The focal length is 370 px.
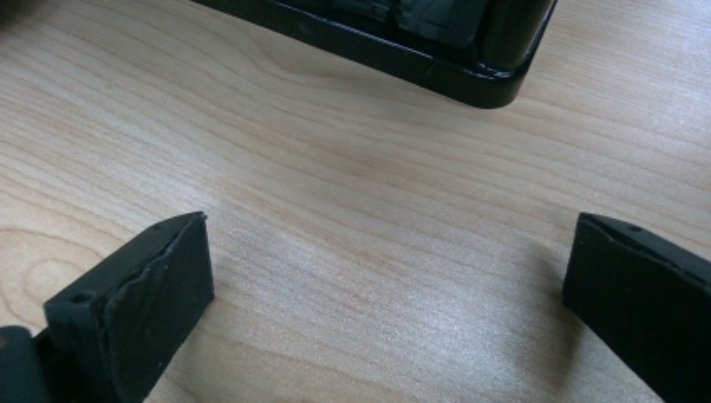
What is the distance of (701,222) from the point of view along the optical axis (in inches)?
4.08

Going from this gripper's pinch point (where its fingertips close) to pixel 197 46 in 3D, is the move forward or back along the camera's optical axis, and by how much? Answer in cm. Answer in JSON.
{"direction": "forward", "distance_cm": 2.4}

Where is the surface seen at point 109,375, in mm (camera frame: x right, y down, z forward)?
(-36, 26, 54)

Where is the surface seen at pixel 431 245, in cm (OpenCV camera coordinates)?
(2.1, 1.2, 10.1)

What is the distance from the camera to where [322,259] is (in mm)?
99

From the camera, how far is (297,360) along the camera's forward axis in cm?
8.8

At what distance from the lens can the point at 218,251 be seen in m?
0.100

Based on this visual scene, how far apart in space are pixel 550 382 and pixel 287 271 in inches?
2.74

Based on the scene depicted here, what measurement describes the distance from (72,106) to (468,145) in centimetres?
13.4

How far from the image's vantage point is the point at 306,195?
108 mm

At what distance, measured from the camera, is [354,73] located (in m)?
0.130

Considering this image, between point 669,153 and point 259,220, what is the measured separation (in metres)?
0.129

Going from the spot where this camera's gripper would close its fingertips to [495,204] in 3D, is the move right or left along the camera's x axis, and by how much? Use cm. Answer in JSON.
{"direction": "right", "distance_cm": 3.2}

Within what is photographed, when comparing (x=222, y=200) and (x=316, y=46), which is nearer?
(x=222, y=200)

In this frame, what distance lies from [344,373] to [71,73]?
5.52 inches

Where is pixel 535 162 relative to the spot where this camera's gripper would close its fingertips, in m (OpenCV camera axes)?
(0.047, -0.019, 0.000)

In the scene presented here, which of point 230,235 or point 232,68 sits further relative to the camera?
point 232,68

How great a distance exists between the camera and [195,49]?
13.6cm

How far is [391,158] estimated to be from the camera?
0.373 feet

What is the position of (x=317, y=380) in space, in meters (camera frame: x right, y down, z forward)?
(-0.009, 0.042, 0.086)

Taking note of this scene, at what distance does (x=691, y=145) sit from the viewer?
0.379 feet

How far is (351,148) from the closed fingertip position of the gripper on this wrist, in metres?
0.025

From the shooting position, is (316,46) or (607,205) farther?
(316,46)

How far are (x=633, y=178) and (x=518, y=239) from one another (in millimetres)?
44

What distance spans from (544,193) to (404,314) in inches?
2.19
